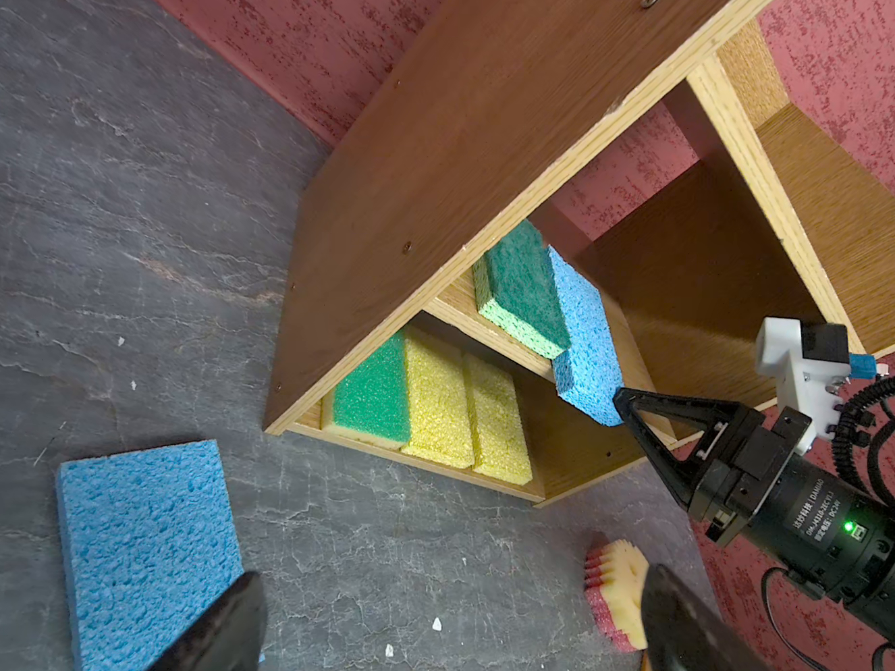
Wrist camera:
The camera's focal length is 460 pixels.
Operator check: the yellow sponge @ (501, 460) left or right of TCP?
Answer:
right
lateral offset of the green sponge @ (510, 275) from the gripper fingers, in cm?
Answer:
right by 3.9 cm
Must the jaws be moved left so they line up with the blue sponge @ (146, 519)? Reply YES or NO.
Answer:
YES
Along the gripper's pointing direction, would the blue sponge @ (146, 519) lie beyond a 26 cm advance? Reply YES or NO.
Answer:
NO
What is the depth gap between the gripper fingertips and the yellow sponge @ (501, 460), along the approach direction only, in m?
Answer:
0.286 m
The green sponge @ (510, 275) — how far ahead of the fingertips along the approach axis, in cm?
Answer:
21.0 cm
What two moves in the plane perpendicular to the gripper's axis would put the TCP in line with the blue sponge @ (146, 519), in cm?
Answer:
left by 16.1 cm; down by 10.3 cm
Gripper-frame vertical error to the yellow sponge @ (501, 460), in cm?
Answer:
down by 21.7 cm
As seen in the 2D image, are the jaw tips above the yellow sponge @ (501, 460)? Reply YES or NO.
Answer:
NO
